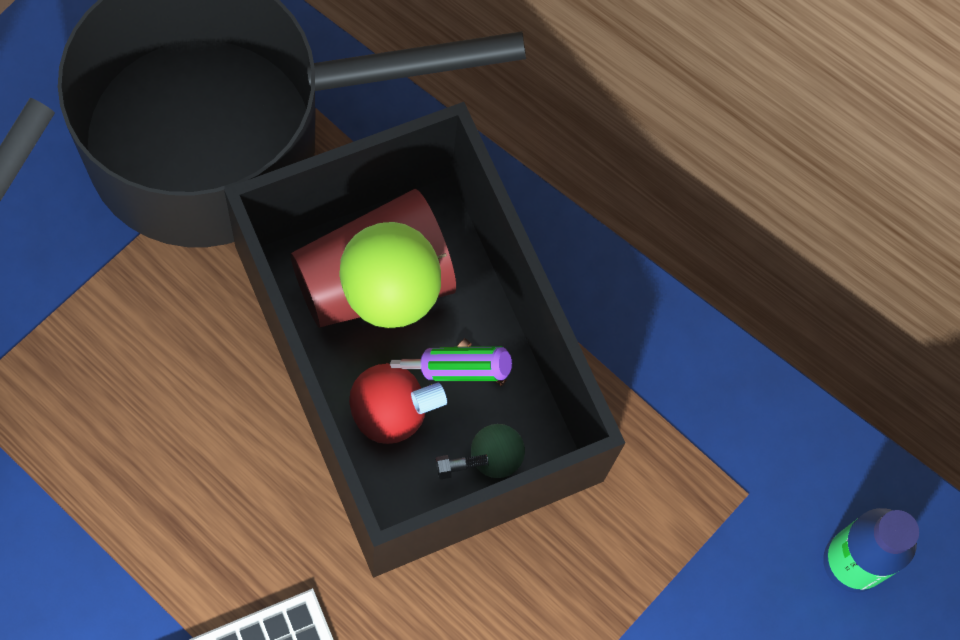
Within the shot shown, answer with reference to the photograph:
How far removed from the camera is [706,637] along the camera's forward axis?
1.309 metres

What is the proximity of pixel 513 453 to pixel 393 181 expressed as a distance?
9.86 inches

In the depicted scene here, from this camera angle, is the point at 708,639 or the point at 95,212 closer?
the point at 708,639

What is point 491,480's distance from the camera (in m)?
1.334

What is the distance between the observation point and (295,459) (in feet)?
4.370

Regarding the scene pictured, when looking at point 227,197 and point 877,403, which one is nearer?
point 227,197

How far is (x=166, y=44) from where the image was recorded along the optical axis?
1.438 metres

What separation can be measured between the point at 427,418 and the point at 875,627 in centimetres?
39.2

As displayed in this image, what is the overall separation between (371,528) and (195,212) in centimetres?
29.8

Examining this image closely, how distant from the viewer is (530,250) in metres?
1.275

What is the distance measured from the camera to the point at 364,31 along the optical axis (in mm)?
1792

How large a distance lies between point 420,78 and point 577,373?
0.632 m

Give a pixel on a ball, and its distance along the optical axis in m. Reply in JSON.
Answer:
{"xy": [499, 450], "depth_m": 1.299}

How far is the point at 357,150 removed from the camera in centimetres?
129.3

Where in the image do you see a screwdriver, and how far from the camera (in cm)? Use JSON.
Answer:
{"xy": [461, 363], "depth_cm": 125.2}

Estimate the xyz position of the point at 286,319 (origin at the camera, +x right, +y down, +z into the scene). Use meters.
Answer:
(-0.144, 0.000, 1.244)

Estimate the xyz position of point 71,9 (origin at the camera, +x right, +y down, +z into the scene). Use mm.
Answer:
(-355, -270, 1453)

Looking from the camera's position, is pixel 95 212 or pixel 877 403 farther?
pixel 877 403

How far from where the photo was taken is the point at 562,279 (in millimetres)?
1400
